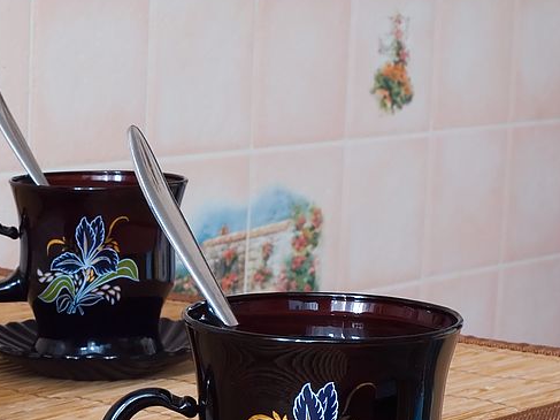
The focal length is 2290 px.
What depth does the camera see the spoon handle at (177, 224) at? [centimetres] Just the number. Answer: 89.4
